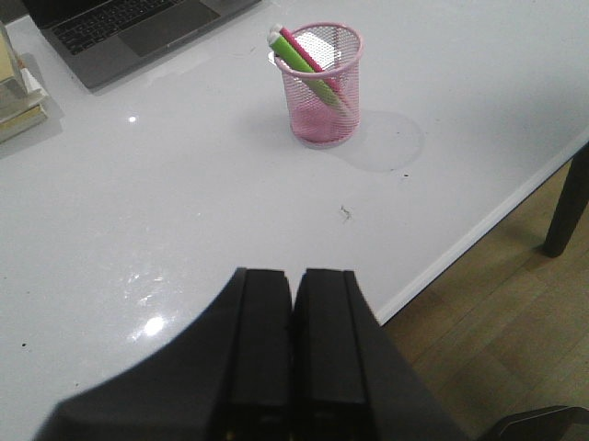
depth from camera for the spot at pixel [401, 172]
464 millimetres
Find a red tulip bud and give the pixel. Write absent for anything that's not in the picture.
absent
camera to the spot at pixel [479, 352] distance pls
1082 millimetres
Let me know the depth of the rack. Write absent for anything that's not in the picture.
absent
